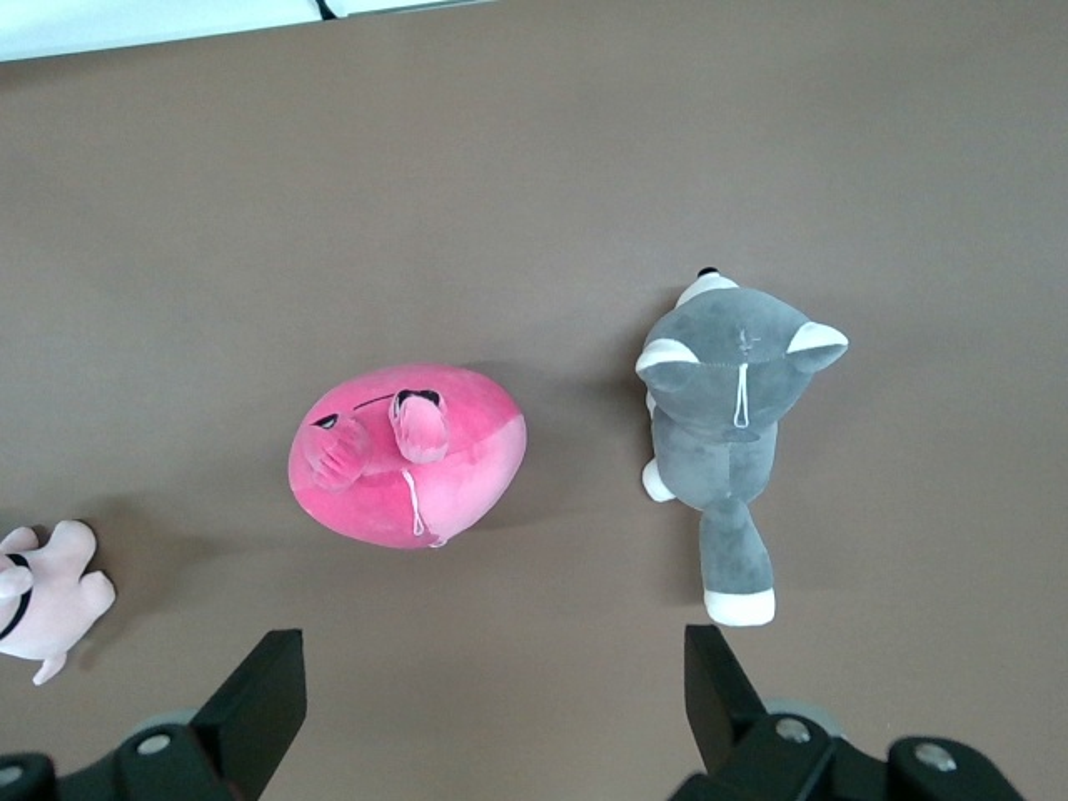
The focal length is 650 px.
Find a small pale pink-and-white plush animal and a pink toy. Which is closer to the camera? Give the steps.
Small pale pink-and-white plush animal: at (47, 601), depth ≈ 55.8 cm
Pink toy: at (409, 454), depth ≈ 41.8 cm
Comparison: 41.8 < 55.8
Answer: pink toy
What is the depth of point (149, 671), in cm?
62.8
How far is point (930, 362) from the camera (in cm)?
57.5
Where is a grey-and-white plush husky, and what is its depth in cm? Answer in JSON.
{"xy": [736, 426], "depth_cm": 45.2}
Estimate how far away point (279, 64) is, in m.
0.579
